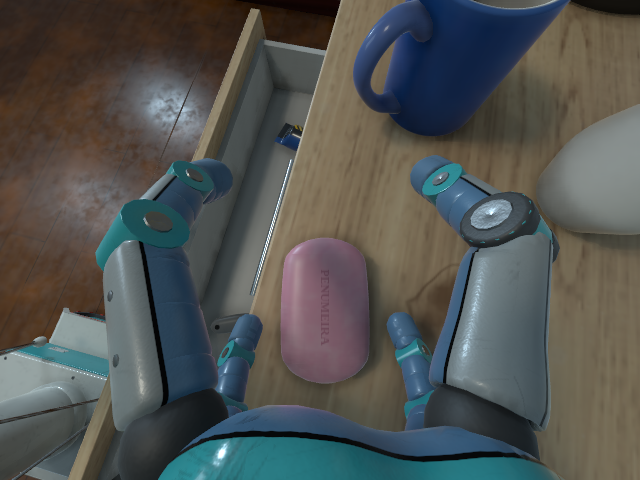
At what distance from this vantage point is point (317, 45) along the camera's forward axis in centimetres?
122.7

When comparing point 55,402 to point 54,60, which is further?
point 54,60

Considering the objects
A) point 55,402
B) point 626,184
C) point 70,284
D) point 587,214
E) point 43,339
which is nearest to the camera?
point 626,184

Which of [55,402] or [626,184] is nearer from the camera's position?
[626,184]

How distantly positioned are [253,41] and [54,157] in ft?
3.966

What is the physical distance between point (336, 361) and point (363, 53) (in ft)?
0.566

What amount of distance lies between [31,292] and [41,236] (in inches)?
8.75

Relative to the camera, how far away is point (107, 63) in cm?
122.4

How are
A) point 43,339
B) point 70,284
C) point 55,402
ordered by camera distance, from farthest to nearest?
point 70,284 → point 43,339 → point 55,402

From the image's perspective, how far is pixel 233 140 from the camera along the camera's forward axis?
469 millimetres

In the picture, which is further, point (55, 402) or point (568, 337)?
point (55, 402)

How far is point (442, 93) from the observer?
0.163 metres

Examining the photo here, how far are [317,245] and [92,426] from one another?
0.409 m

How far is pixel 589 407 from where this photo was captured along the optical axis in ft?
0.536

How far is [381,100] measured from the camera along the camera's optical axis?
18.4 cm

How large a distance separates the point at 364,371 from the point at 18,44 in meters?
2.138

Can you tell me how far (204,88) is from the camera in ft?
3.879

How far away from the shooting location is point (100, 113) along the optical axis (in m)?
1.161

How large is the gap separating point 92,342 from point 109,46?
4.504 feet

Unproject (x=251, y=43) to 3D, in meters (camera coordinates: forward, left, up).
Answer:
(0.477, 0.127, 0.366)

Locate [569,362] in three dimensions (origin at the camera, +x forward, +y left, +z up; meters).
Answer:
(0.169, -0.165, -0.081)

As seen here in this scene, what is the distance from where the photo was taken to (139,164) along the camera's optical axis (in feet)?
3.609

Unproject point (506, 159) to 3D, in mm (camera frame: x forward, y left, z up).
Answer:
(203, -148, 64)
